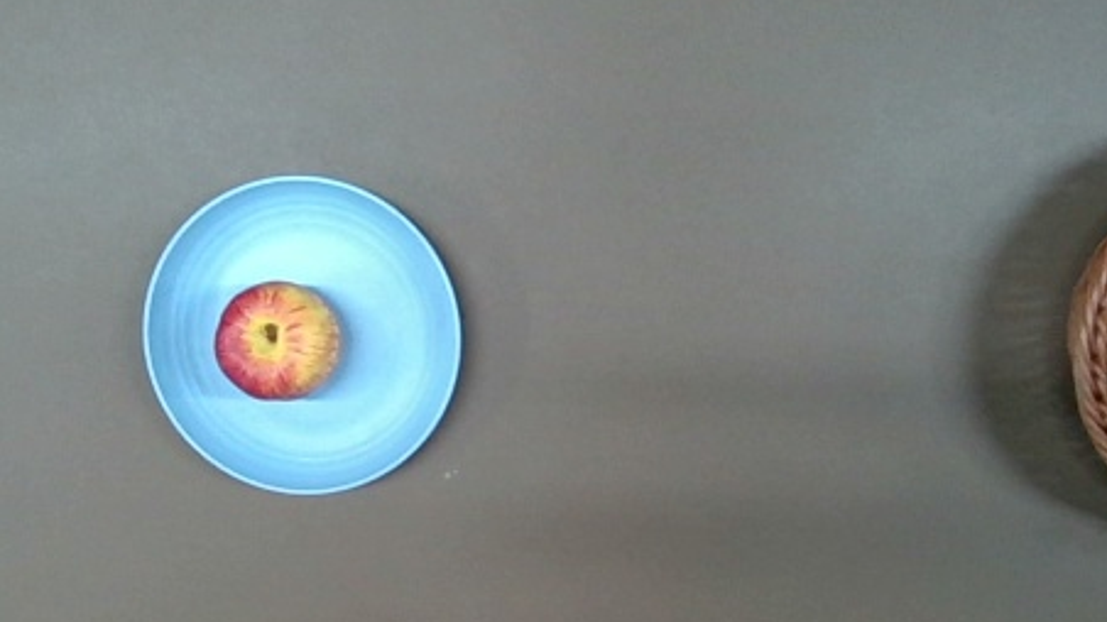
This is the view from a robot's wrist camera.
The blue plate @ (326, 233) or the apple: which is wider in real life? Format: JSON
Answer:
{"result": "blue plate"}
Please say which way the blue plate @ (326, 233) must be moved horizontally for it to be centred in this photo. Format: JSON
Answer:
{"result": "right"}
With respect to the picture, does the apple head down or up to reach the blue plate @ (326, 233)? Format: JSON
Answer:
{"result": "up"}
